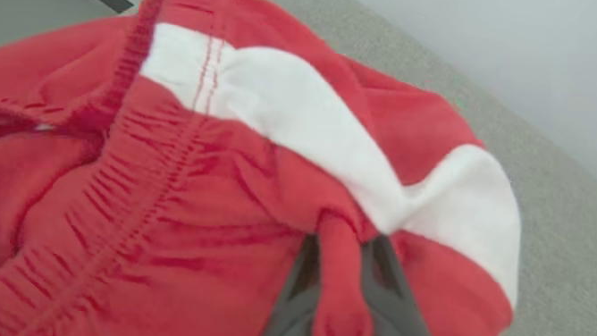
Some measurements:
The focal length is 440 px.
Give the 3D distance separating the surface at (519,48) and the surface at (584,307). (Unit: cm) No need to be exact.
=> 25 centimeters
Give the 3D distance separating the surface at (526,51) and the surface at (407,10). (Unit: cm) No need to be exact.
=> 12 centimeters
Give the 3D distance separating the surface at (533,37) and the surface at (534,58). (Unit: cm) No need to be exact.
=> 2 centimeters
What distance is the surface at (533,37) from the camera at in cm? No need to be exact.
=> 38 centimeters
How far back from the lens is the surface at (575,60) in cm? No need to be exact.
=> 38 centimeters
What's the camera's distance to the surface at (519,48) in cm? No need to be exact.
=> 39 centimeters
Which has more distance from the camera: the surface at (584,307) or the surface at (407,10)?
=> The surface at (407,10)
